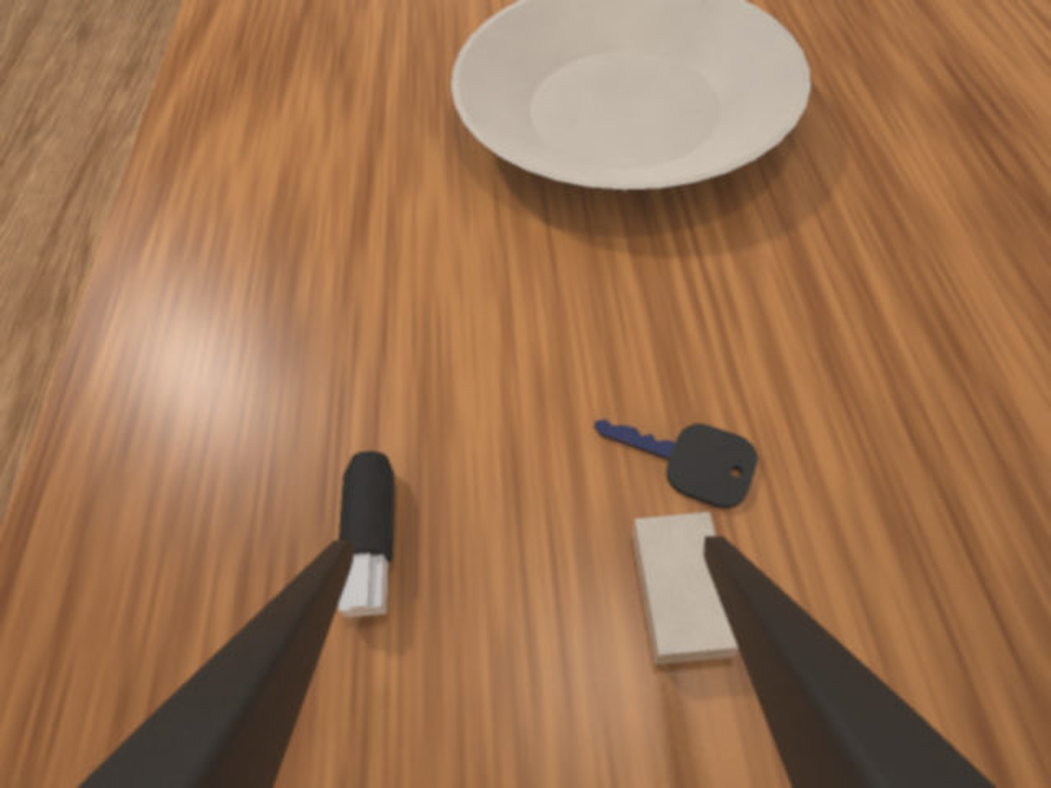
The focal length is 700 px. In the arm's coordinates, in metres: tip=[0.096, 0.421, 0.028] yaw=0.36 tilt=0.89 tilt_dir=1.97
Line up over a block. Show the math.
Block: at (680, 590)
Spot straight below the gripper: (541, 632)
Error right in the picture ≈ 0.038 m
Error up in the picture ≈ 0.007 m
Picture right, in the arm's axes = (cos(yaw), sin(yaw)) = (cos(0.36), sin(0.36)) = (0.936, 0.352)
Picture up, in the arm's axes = (-sin(yaw), cos(yaw)) = (-0.352, 0.936)
Move = error right × picture right + error up × picture up = 0.038 × (0.936, 0.352) + 0.007 × (-0.352, 0.936) = (0.033, 0.020) m
Goal = tip + move = (0.096, 0.421) + (0.033, 0.020) = (0.129, 0.441) m
Length of the move = √(0.033² + 0.020²) = 0.039 m
Lined up before the move (within 0.02 m)? 0.039 ≥ 0.02, so no
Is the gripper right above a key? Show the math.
Key: at (697, 460)
Spot straight below the gripper: (541, 632)
Error right in the picture ≈ 0.050 m
Error up in the picture ≈ 0.051 m
Picture right, in the arm's axes = (cos(yaw), sin(yaw)) = (cos(0.36), sin(0.36)) = (0.936, 0.352)
Picture up, in the arm's axes = (-sin(yaw), cos(yaw)) = (-0.352, 0.936)
Move = error right × picture right + error up × picture up = 0.050 × (0.936, 0.352) + 0.051 × (-0.352, 0.936) = (0.029, 0.065) m
Goal = tip + move = (0.096, 0.421) + (0.029, 0.065) = (0.125, 0.486) m
Length of the move = √(0.029² + 0.065²) = 0.071 m
Lined up (within 0.02 m)? 0.071 ≥ 0.02, so no
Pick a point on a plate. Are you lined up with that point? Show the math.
Plate: at (631, 89)
Spot straight below the gripper: (541, 632)
Error right in the picture ≈ 0.047 m
Error up in the picture ≈ 0.240 m
Picture right, in the arm's axes = (cos(yaw), sin(yaw)) = (cos(0.36), sin(0.36)) = (0.936, 0.352)
Picture up, in the arm's axes = (-sin(yaw), cos(yaw)) = (-0.352, 0.936)
Move = error right × picture right + error up × picture up = 0.047 × (0.936, 0.352) + 0.240 × (-0.352, 0.936) = (-0.040, 0.241) m
Goal = tip + move = (0.096, 0.421) + (-0.040, 0.241) = (0.056, 0.662) m
Length of the move = √((-0.040)² + 0.241²) = 0.244 m
Lined up (within 0.02 m)? 0.244 ≥ 0.02, so no
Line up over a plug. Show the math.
Plug: at (368, 532)
Spot straight below the gripper: (541, 632)
Error right in the picture ≈ -0.047 m
Error up in the picture ≈ 0.025 m
Picture right, in the arm's axes = (cos(yaw), sin(yaw)) = (cos(0.36), sin(0.36)) = (0.936, 0.352)
Picture up, in the arm's axes = (-sin(yaw), cos(yaw)) = (-0.352, 0.936)
Move = error right × picture right + error up × picture up = -0.047 × (0.936, 0.352) + 0.025 × (-0.352, 0.936) = (-0.053, 0.007) m
Goal = tip + move = (0.096, 0.421) + (-0.053, 0.007) = (0.043, 0.428) m
Length of the move = √((-0.053)² + 0.007²) = 0.053 m
Lined up before the move (within 0.02 m)? 0.053 ≥ 0.02, so no
